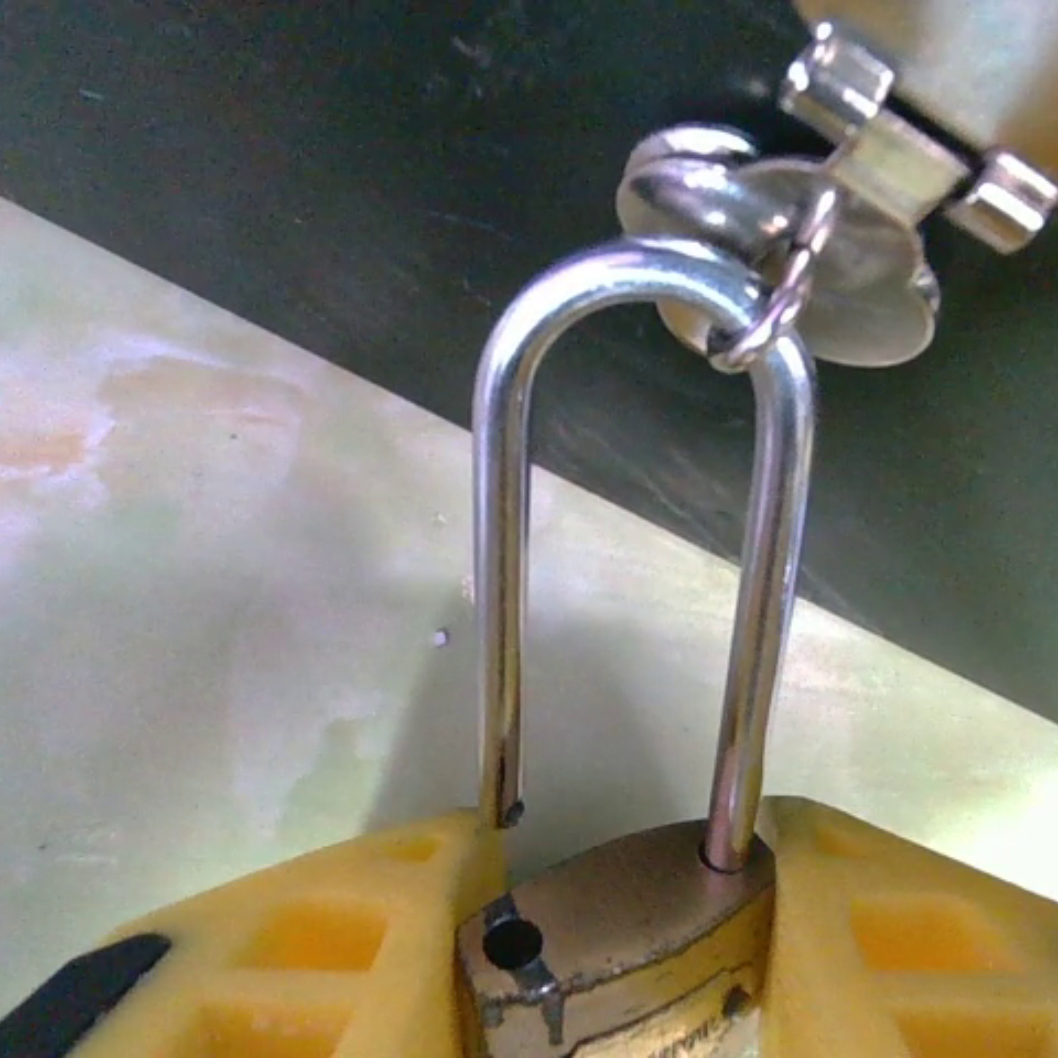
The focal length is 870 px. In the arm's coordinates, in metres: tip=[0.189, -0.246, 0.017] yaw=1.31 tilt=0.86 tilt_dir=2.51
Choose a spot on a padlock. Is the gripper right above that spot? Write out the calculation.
Padlock: pixel (624, 929)
Spot straight below the gripper: (613, 799)
Error right in the image ~ -0.008 m
Error up in the image ~ -0.009 m
Image right, in the arm's axes = (cos(yaw), sin(yaw)) = (cos(1.31), sin(1.31)) = (0.258, 0.966)
Image up, in the arm's axes = (-sin(yaw), cos(yaw)) = (-0.966, 0.258)
Move = error right * image right + error up * image up = -0.008 * (0.258, 0.966) + (-0.009) * (-0.966, 0.258) = (0.007, -0.010) m
Target = tip + move = (0.189, -0.246) + (0.007, -0.010) = (0.196, -0.256) m
Length of the move = sqrt(0.007**2 + (-0.010)**2) = 0.012 m
Lined up (within 0.02 m)? 0.012 < 0.02, so yes
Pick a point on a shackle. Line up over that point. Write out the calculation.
Shackle: pixel (774, 574)
Spot straight below the gripper: (613, 799)
Error right in the image ~ 0.000 m
Error up in the image ~ 0.019 m
Image right, in the arm's axes = (cos(yaw), sin(yaw)) = (cos(1.31), sin(1.31)) = (0.258, 0.966)
Image up, in the arm's axes = (-sin(yaw), cos(yaw)) = (-0.966, 0.258)
Move = error right * image right + error up * image up = 0.000 * (0.258, 0.966) + 0.019 * (-0.966, 0.258) = (-0.018, 0.005) m
Target = tip + move = (0.189, -0.246) + (-0.018, 0.005) = (0.171, -0.241) m
Length of the move = sqrt((-0.018)**2 + 0.005**2) = 0.019 m
Lined up before moving (within 0.02 m)? 0.019 < 0.02, so yes
